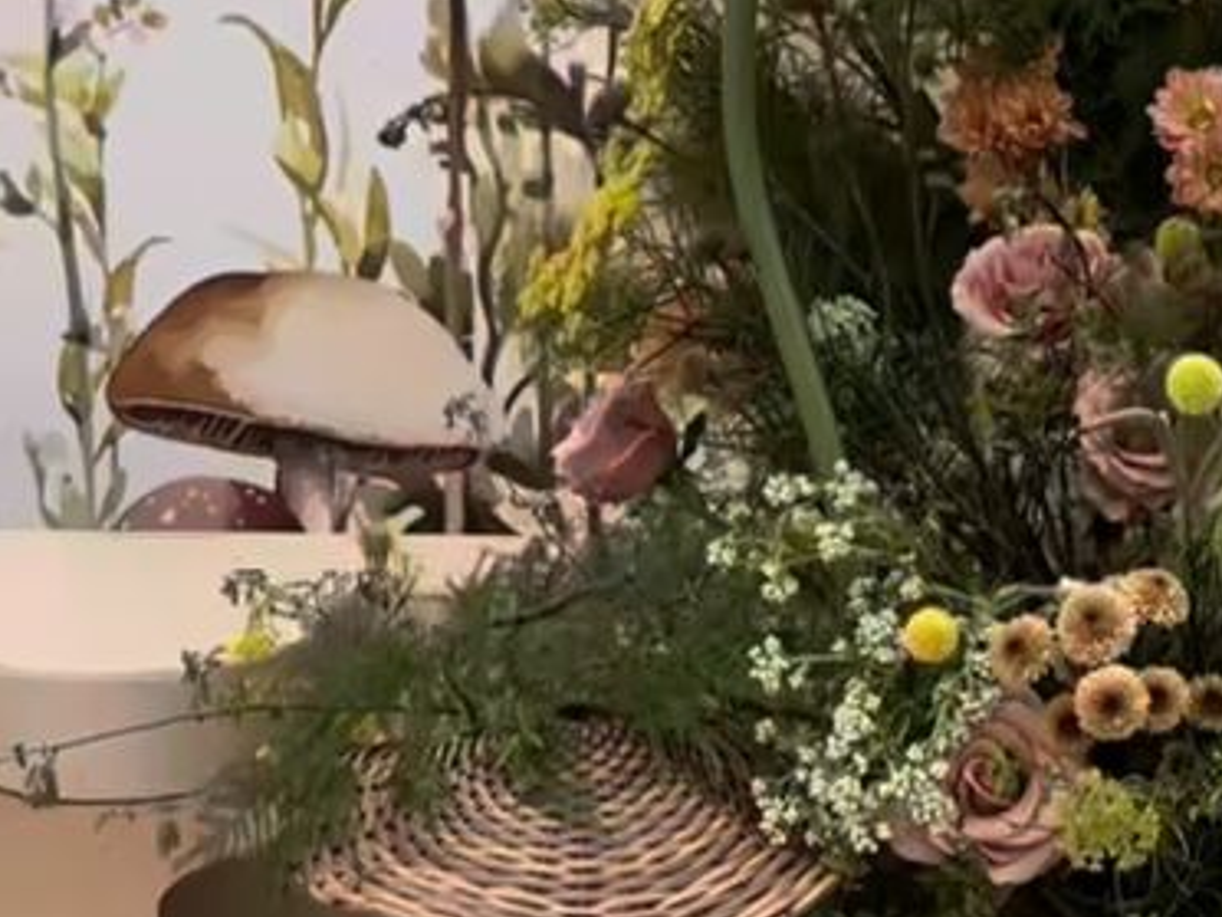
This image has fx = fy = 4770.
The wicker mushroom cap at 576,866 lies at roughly 268 cm from the camera.
